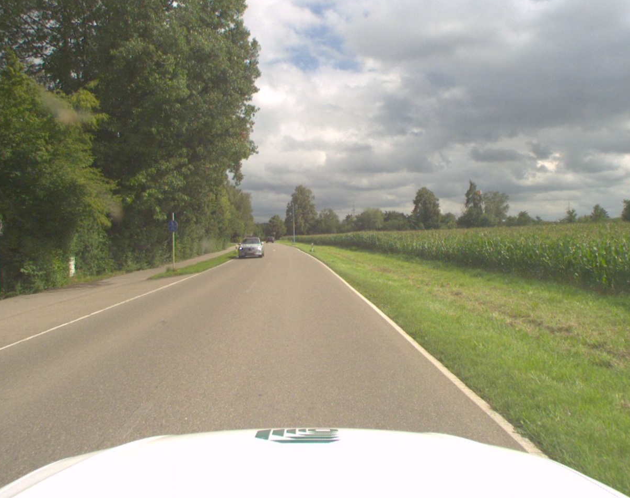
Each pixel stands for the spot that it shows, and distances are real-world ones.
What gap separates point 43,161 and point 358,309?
13469mm

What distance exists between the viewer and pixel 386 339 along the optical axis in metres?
7.54

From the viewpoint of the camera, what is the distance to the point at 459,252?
1056 inches

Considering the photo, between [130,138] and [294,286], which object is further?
[130,138]

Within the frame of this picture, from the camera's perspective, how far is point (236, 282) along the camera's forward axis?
17718 mm

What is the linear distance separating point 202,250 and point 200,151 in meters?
29.8

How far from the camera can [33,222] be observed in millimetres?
18455

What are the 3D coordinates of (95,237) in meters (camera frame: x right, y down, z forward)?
(-11.20, -0.59, 25.07)

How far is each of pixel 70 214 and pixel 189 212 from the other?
63.6 ft

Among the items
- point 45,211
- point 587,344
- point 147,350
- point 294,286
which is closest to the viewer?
point 147,350

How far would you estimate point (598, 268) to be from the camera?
15.4 m

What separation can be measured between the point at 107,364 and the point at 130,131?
95.7 ft

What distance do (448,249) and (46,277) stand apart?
1994 centimetres

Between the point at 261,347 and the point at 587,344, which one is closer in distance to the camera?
the point at 261,347

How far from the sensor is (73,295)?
16458 mm

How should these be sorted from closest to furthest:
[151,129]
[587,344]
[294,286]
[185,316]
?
[587,344] → [185,316] → [294,286] → [151,129]

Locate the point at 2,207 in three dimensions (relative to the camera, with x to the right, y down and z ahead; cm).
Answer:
(-1142, -149, 1784)

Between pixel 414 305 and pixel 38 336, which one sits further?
pixel 414 305

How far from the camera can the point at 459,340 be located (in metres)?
7.28

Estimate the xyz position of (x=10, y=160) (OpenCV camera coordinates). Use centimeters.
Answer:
(-1099, -315, 1755)

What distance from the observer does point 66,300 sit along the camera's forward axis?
15019mm

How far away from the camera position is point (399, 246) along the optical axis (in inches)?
1594

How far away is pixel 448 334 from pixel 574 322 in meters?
3.02
